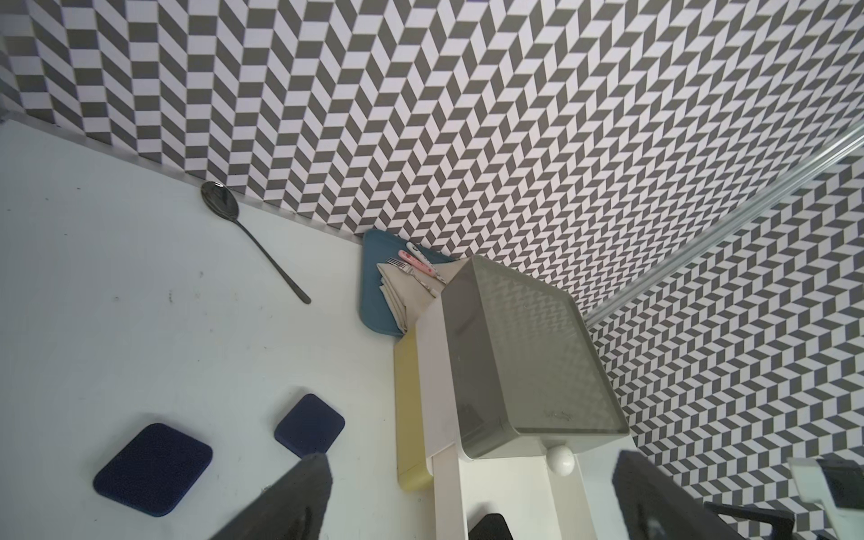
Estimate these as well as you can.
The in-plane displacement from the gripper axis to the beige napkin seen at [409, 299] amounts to 7.9cm left and 16.0cm down.
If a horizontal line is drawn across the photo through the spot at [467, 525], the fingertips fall above it.
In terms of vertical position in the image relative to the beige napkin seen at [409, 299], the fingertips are further down.
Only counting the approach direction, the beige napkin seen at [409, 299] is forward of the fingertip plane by 39.0cm.
